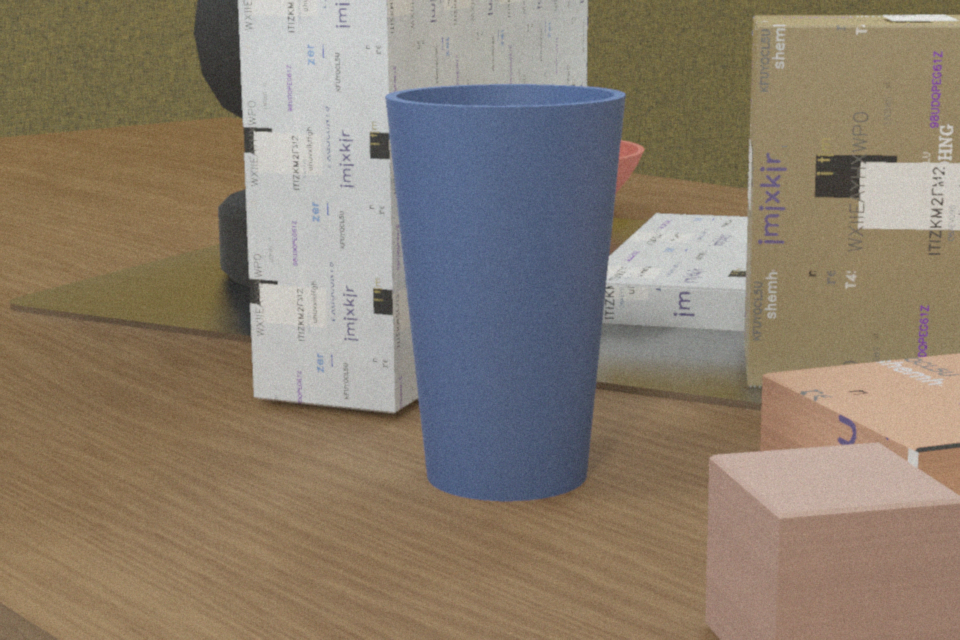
From this vantage point, how far off is point (715, 639) (cm)? Reply in plain English. -> The camera's distance to point (715, 639) comes out to 38.1 cm.
Please tell me the depth of point (437, 58) as seen from the camera. (in cm) Reply in plain English. -> Along the camera's viewing axis, point (437, 58) is 55.9 cm out.
depth of the cup seen at (506, 276)
(in cm) Reply in plain English. -> Looking through the camera, the cup seen at (506, 276) is about 45.3 cm away.
